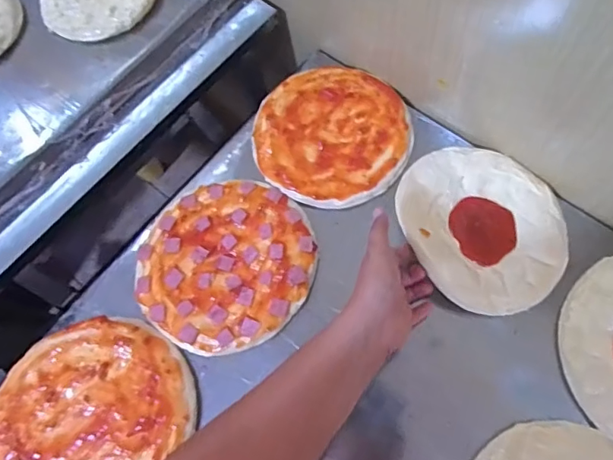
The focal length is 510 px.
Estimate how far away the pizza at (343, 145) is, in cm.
64.5
